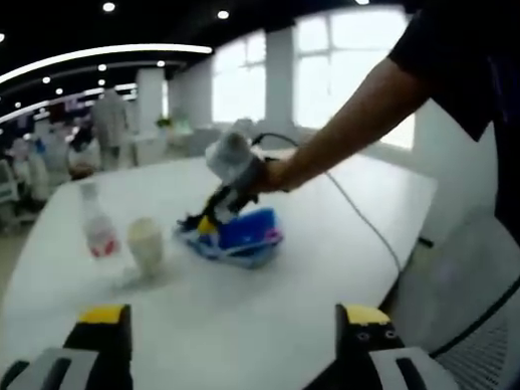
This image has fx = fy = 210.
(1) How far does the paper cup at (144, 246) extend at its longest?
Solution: 0.095 m
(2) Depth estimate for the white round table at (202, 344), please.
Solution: 0.231 m
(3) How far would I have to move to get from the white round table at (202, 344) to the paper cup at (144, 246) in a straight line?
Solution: 0.168 m
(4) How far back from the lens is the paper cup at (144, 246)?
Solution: 0.308 m
